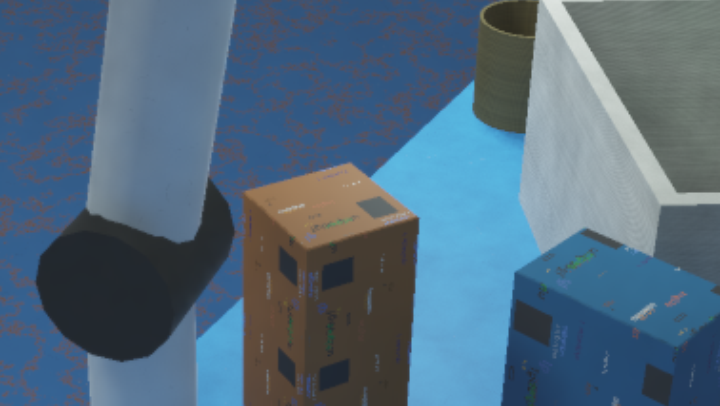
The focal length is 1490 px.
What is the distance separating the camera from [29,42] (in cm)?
288.2

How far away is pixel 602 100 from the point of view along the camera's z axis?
933 millimetres

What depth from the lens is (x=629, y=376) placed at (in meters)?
0.765

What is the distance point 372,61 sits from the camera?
285.6cm

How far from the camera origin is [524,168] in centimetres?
114.1

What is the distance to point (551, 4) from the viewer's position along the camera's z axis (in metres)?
1.063

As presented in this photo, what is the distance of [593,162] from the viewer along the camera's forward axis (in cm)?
95.2

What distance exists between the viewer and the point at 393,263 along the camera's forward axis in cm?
77.0
